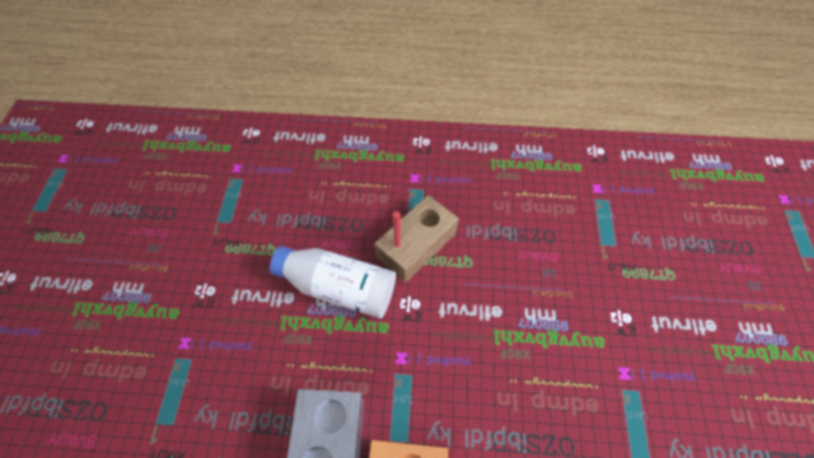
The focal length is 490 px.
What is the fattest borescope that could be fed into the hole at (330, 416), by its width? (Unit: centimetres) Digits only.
2.7
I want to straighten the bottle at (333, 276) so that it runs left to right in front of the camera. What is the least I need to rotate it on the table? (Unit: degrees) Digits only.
19
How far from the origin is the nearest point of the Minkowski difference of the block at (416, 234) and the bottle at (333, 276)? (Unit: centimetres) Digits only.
0.7
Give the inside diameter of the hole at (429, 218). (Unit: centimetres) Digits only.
2.1
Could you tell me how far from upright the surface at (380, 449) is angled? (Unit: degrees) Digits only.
90
